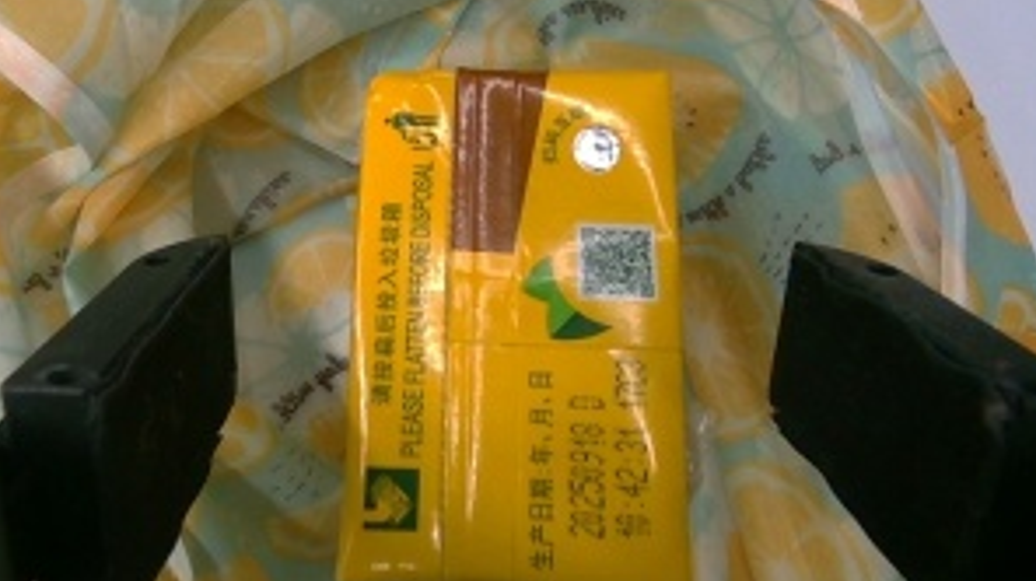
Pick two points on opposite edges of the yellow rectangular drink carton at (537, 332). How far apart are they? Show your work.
Actual size ≈ 3.8 cm
Endpoints: (358, 332), (680, 332)
Apparent size = 680 − 358 = 322 px
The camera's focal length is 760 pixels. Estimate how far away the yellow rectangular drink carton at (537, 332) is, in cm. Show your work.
Distance = focal length × actual size / apparent size = 760 × 3.8 / 322 = 9.0 cm
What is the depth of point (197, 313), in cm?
8.6
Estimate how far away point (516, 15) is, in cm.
19.0
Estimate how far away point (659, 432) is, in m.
0.087
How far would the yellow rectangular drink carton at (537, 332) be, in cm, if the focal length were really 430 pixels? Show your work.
Distance = focal length × actual size / apparent size = 430 × 3.8 / 322 = 5.1 cm
